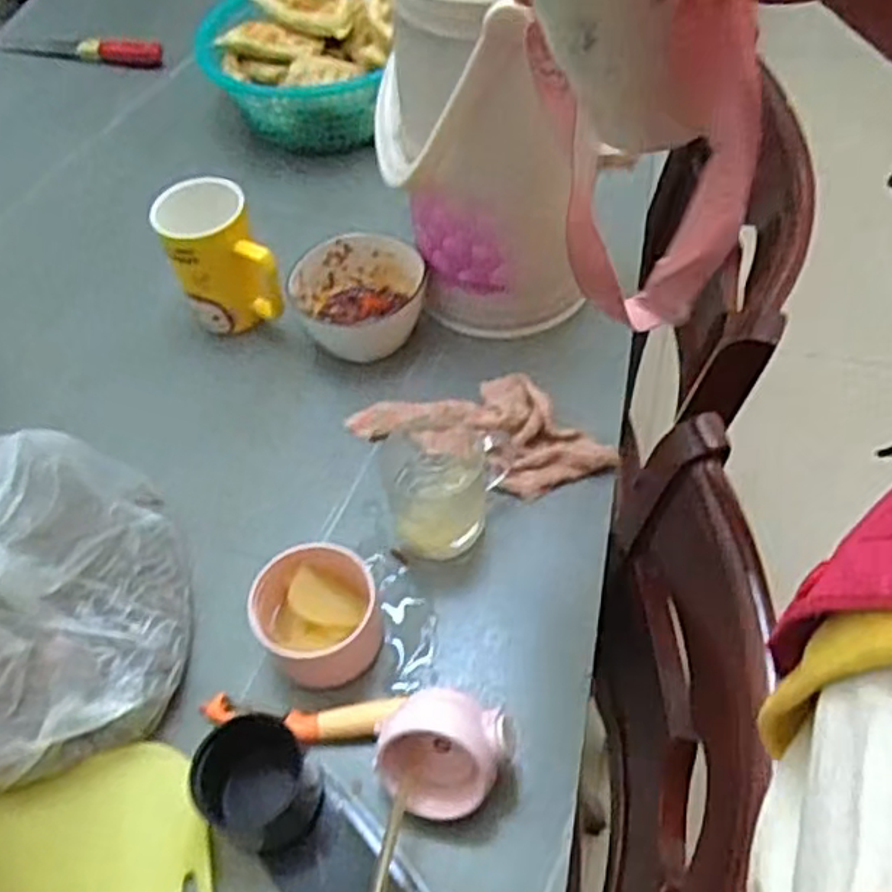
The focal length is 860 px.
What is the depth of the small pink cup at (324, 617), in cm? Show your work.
Edge pixels: (315, 543), (315, 691)
Real span ≈ 10.1 cm
Span in pixels = 691 - 543 = 148 px
Distance = focal length * real span / span in pixels = 860 * 10.1 / 148 = 58.7 cm
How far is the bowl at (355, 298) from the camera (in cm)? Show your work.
Edge pixels: (286, 293), (425, 293)
Real span ≈ 12.3 cm
Span in pixels = 425 - 286 = 139 px
Distance = focal length * real span / span in pixels = 860 * 12.3 / 139 = 76.1 cm
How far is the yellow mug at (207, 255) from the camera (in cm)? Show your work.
Edge pixels: (184, 180), (255, 328)
Real span ≈ 14.4 cm
Span in pixels = sqrt((255 - 184)^2 + (328 - 180)^2) = 164 px
Distance = focal length * real span / span in pixels = 860 * 14.4 / 164 = 75.5 cm
